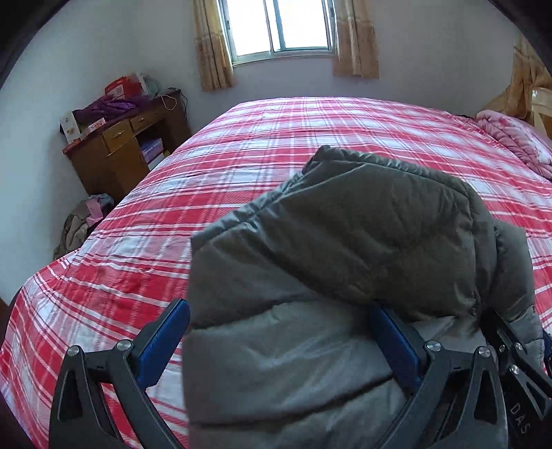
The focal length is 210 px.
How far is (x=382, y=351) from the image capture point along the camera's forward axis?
3.26 inches

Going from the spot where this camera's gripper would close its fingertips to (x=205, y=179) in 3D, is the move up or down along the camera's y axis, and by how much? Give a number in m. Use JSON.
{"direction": "up", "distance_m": 0.141}

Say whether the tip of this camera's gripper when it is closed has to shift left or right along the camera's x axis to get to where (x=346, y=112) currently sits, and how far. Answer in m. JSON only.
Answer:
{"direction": "right", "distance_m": 0.245}

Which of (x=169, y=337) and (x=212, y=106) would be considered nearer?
(x=169, y=337)

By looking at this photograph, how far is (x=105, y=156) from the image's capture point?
978mm

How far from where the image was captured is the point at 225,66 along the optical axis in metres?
1.374

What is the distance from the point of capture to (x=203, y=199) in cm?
32.3

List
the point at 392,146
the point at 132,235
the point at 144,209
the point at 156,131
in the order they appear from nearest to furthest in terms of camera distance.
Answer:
the point at 132,235
the point at 144,209
the point at 392,146
the point at 156,131

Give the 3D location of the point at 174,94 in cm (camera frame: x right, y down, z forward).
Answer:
(-98.1, -136.6, 151.5)

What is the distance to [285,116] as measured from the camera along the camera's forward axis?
653 millimetres

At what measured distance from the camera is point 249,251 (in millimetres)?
116

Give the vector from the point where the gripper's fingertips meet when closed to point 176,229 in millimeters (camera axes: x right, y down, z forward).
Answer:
(-144, -47, 150)

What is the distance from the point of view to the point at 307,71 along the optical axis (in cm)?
141.5

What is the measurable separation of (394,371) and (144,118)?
1.889 meters

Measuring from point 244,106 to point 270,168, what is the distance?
2.579ft

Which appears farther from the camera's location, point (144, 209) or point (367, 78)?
point (367, 78)

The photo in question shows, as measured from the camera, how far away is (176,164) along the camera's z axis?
46.1 centimetres

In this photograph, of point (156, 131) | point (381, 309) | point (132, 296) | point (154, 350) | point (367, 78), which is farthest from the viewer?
point (156, 131)

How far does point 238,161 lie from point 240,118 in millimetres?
450

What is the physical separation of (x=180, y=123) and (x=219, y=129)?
1515 mm

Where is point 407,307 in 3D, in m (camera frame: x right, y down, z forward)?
(0.071, 0.038, 0.097)

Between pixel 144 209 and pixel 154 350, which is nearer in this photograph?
pixel 154 350

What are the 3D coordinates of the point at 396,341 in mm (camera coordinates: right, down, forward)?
(51, 45, 73)

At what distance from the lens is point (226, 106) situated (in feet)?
5.683

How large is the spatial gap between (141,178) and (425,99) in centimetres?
254.8

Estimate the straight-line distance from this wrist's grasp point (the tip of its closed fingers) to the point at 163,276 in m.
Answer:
0.167

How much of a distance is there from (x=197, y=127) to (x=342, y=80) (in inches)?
59.26
